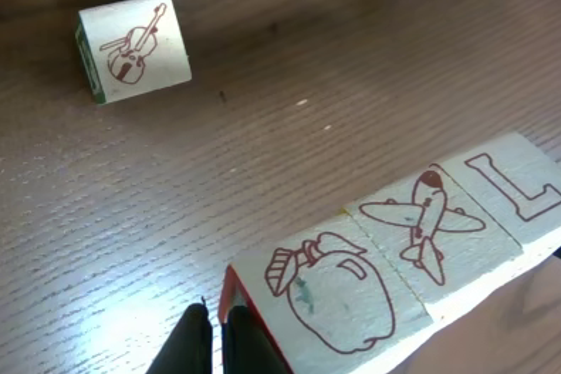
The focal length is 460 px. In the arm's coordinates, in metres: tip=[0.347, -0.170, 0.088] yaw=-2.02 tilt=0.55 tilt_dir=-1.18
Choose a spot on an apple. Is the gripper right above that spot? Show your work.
Apple: at (344, 300)
Going straight down, the gripper lands at: (125, 237)
Error right in the image ≈ 0.020 m
Error up in the image ≈ 0.009 m, after correcting for the viewing angle (in raw pixels, the point is below the landing spot)
Image right, in the arm's axes = (cos(yaw), sin(yaw)) = (cos(-2.02), sin(-2.02)) = (-0.434, -0.901)
Image up, in the arm's axes = (-sin(yaw), cos(yaw)) = (0.901, -0.434)
Move = error right × image right + error up × image up = 0.020 × (-0.434, -0.901) + 0.009 × (0.901, -0.434) = (-0.001, -0.022) m
Goal = tip + move = (0.347, -0.170) + (-0.001, -0.022) = (0.346, -0.192) m
Distance to move = √((-0.001)² + (-0.022)²) = 0.022 m
Lined up (within 0.02 m)? 0.022 ≥ 0.02, so no
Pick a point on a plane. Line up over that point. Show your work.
Plane: at (422, 225)
Going straight down, the gripper lands at: (125, 237)
Error right in the image ≈ 0.043 m
Error up in the image ≈ 0.021 m
Image right, in the arm's axes = (cos(yaw), sin(yaw)) = (cos(-2.02), sin(-2.02)) = (-0.434, -0.901)
Image up, in the arm's axes = (-sin(yaw), cos(yaw)) = (0.901, -0.434)
Move = error right × image right + error up × image up = 0.043 × (-0.434, -0.901) + 0.021 × (0.901, -0.434) = (0.000, -0.048) m
Goal = tip + move = (0.347, -0.170) + (0.000, -0.048) = (0.347, -0.218) m
Distance to move = √(0.000² + (-0.048)²) = 0.048 m
Lined up already (within 0.02 m)? 0.048 ≥ 0.02, so no
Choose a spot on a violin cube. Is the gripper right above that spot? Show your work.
Violin cube: at (134, 47)
Going straight down, the gripper lands at: (125, 237)
Error right in the image ≈ -0.004 m
Error up in the image ≈ 0.068 m
Image right, in the arm's axes = (cos(yaw), sin(yaw)) = (cos(-2.02), sin(-2.02)) = (-0.434, -0.901)
Image up, in the arm's axes = (-sin(yaw), cos(yaw)) = (0.901, -0.434)
Move = error right × image right + error up × image up = -0.004 × (-0.434, -0.901) + 0.068 × (0.901, -0.434) = (0.063, -0.026) m
Goal = tip + move = (0.347, -0.170) + (0.063, -0.026) = (0.410, -0.196) m
Distance to move = √(0.063² + (-0.026)²) = 0.068 m
Lined up (within 0.02 m)? 0.068 ≥ 0.02, so no
